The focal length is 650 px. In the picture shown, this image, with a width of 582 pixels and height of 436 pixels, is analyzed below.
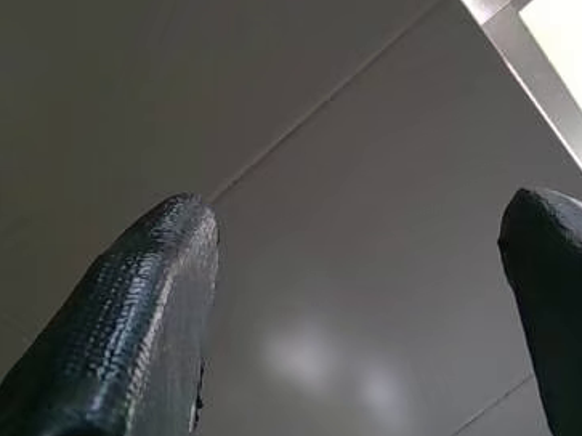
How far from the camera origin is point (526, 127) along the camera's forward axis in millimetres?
302

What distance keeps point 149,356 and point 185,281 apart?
15mm

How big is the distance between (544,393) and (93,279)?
58 mm

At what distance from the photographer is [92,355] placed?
0.206 ft

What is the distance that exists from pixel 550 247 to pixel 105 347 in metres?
0.054

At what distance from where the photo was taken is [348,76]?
28.0cm

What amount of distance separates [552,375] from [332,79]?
21.5cm

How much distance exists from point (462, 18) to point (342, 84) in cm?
6.0

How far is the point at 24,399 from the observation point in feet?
0.198

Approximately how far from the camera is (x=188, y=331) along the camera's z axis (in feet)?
0.262

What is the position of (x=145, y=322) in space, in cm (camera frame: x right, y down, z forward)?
(-1.5, 1.0, 6.7)

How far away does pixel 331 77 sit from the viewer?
0.280 meters

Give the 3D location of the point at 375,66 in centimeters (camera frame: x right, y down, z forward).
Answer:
(3.7, -6.7, 28.0)

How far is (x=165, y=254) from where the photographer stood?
7.7 cm

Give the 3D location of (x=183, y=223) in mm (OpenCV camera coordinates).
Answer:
(-14, 1, 85)

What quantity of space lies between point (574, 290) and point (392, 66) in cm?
22.0

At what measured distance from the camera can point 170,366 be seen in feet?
0.234

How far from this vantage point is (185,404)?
79 mm
